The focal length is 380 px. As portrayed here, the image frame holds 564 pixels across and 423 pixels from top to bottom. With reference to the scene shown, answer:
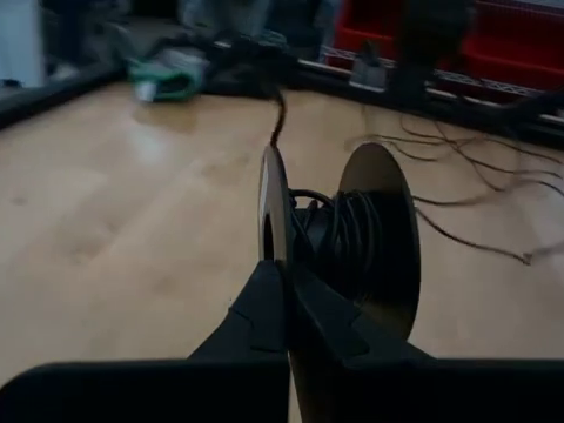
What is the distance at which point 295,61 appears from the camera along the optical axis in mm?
574

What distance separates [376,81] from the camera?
0.567 metres

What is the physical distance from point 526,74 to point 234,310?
75.44 inches

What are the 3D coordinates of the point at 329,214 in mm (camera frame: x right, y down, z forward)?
(16, 1, 135)

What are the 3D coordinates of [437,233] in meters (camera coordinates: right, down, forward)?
(0.124, 0.017, 0.314)

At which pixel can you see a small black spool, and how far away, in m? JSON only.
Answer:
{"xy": [338, 236], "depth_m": 0.129}

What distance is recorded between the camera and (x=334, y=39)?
1722 mm

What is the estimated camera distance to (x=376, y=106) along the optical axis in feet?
1.848

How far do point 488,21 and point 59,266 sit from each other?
2013 millimetres

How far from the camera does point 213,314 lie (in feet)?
0.666

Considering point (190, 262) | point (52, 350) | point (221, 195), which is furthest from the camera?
point (221, 195)

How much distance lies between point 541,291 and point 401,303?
0.216 metres

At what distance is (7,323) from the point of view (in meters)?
0.173

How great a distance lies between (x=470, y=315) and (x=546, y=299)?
0.230ft

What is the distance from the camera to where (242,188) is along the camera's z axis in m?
0.314

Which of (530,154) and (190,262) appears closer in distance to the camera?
(190,262)

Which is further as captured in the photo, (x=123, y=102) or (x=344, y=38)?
(x=344, y=38)

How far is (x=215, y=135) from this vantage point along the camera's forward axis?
0.389 meters
